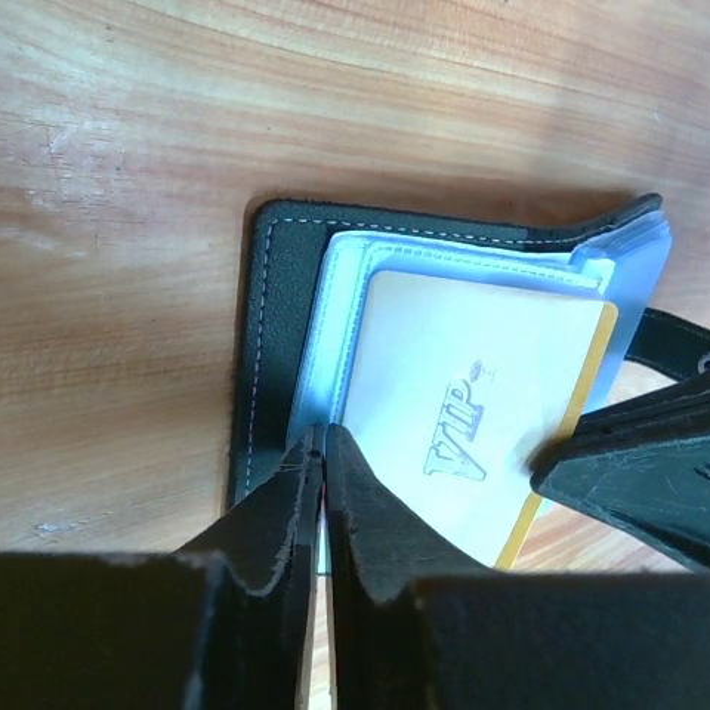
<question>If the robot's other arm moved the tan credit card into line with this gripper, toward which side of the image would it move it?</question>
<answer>left</answer>
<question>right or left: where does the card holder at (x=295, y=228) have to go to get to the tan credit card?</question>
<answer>right</answer>
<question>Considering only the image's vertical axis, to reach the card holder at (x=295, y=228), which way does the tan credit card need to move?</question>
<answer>up</answer>
